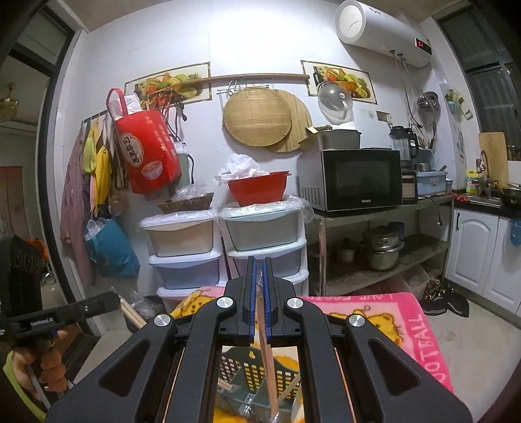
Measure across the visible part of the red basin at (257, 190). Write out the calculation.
Physical span ≈ 23.7 cm
Opposite edges: (232, 195), (286, 184)
Apparent span = √((286 − 232)² + (195 − 184)²) = 55 px
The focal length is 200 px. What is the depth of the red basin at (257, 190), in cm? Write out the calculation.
Distance = focal length × physical span / apparent span = 200 × 23.7 / 55 = 86.2 cm
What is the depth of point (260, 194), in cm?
80.8
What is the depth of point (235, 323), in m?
0.067
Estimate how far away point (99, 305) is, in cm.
13.4
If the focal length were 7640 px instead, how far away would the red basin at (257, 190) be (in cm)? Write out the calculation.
Distance = focal length × physical span / apparent span = 7640 × 23.7 / 55 = 3292.1 cm
